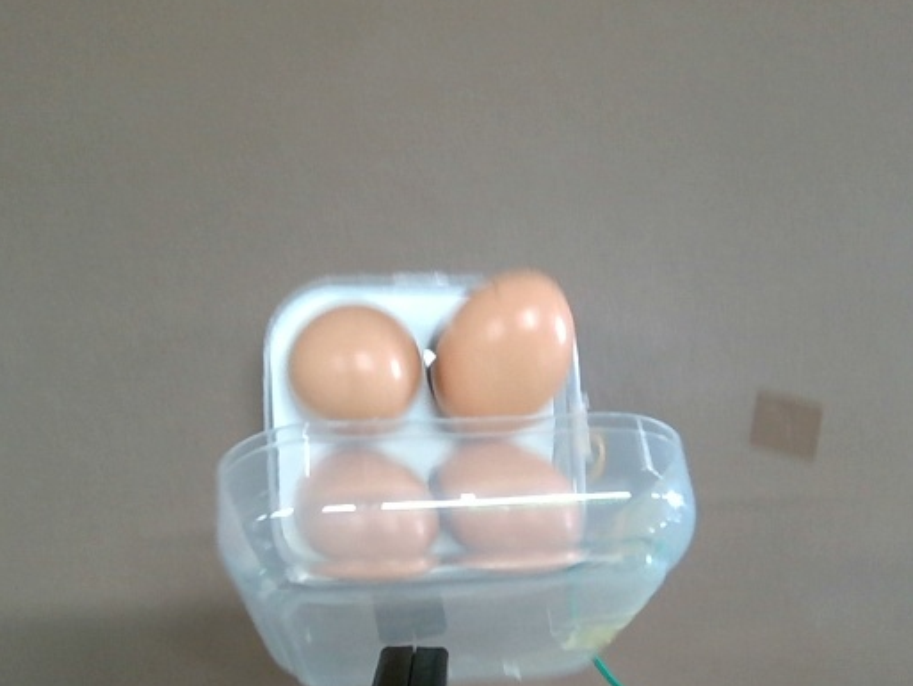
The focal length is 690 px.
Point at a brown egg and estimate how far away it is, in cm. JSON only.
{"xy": [506, 351], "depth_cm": 21.2}
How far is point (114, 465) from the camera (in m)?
0.243
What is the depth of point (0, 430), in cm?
23.9
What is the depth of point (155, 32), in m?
0.257
